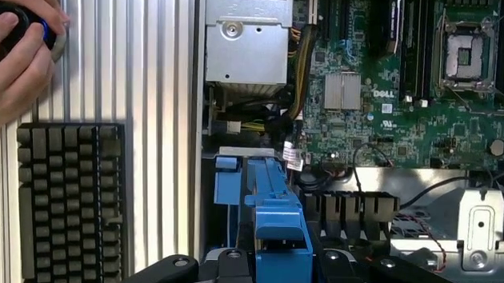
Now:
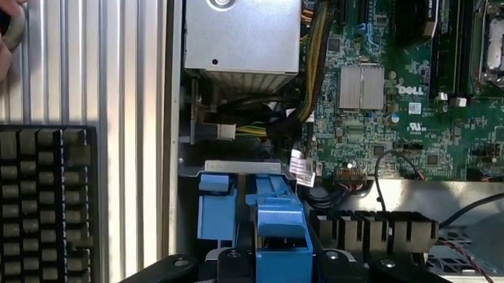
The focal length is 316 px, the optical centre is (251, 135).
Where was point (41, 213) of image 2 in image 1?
[82, 194]
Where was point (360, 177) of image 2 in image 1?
[341, 164]
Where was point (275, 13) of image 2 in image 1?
[270, 41]
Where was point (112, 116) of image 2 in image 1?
[137, 115]
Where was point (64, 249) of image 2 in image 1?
[99, 224]
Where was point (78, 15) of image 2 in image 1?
[109, 32]
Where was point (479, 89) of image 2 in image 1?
[440, 93]
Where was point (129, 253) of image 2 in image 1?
[150, 229]
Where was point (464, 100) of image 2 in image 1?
[426, 102]
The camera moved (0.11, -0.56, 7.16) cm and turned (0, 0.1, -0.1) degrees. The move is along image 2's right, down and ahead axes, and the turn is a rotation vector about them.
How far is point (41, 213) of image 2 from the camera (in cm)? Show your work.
Match in image 1: (82, 194)
Lens distortion: small
Corrected for the turn = (82, 194) rotated by (0, -0.1, 0.1) degrees = (81, 194)
Shift in x = 81 - 41 = 40 px
Pixels from centre = 81 - 251 = -170 px
Depth = (focal length * move right - pixels from centre * move ahead) / shift = (316 * 0.11 - (-170) * 7.16) / 40 = (34.76 - (-1217.2)) / 40 = 1251.96 / 40 = 31.3 cm
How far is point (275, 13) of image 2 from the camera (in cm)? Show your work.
Match in image 1: (270, 41)
Lens distortion: small
Corrected for the turn = (270, 41) rotated by (0, -0.1, 0.1) degrees = (270, 41)
Shift in y = 41 - 13 = 28 px
Pixels from centre = 41 - 135 = -94 px
Depth = (focal length * move down - pixels from centre * move ahead) / shift = (316 * (-0.56) - (-94) * 7.16) / 28 = (-176.96 - (-673.04)) / 28 = 496.08 / 28 = 17.7 cm
